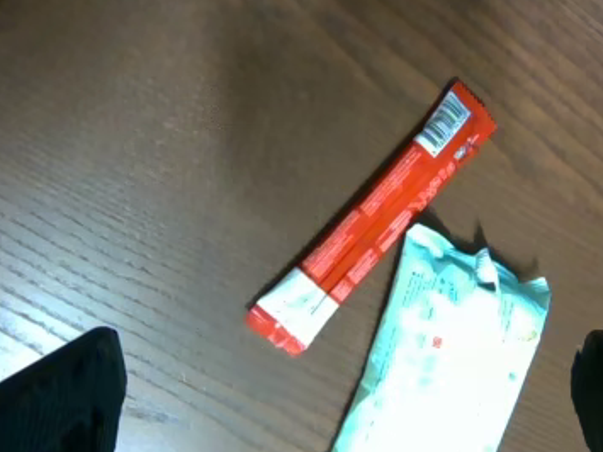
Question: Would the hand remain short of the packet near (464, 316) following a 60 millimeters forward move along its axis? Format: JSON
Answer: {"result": true}

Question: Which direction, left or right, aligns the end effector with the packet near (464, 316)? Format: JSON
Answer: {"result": "right"}

